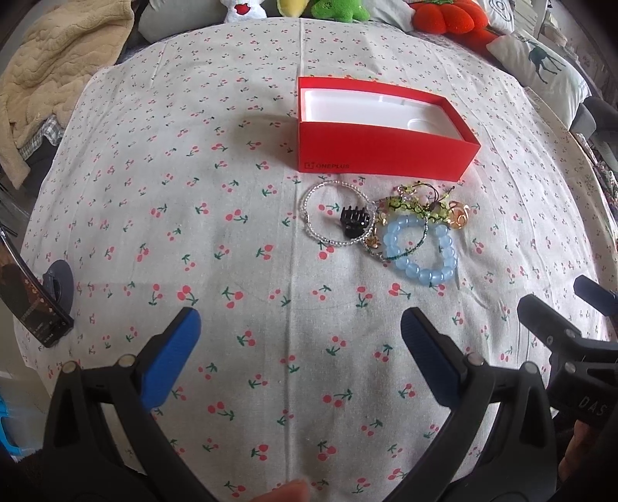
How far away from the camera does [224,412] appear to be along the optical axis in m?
0.12

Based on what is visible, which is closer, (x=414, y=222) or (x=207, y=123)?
(x=414, y=222)

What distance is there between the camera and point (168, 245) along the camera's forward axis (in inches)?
7.05

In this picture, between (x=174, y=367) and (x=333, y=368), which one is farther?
(x=333, y=368)

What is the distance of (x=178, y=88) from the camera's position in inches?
11.24

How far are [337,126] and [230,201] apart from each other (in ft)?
0.35

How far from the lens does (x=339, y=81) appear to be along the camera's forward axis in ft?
0.68

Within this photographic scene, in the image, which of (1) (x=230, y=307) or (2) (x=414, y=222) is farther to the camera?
(2) (x=414, y=222)

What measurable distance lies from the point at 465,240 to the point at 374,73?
29.8 centimetres

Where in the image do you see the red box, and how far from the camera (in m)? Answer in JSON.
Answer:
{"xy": [382, 155], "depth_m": 0.192}

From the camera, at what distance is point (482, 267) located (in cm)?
17.1

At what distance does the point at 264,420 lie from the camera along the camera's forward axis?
12.3 cm

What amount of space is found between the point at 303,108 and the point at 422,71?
1.111 feet

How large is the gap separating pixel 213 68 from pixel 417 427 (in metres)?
0.52

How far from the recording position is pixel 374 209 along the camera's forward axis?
20.0 centimetres

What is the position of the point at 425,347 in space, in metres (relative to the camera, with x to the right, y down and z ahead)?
(0.051, 0.042, 0.080)

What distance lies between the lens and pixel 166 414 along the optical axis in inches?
4.67

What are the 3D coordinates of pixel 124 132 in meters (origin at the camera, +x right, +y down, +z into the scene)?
(-0.260, -0.166, 0.254)
